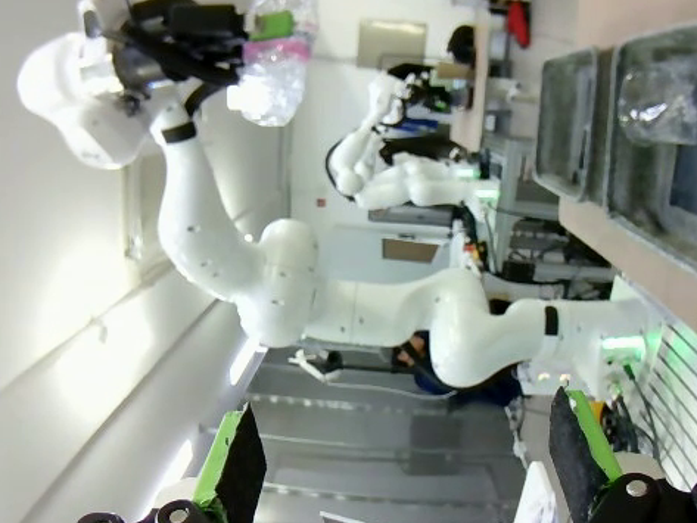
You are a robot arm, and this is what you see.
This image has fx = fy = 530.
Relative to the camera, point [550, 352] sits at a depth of 3.0ft.
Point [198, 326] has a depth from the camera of 13.2ft.
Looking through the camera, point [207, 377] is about 13.8ft away.
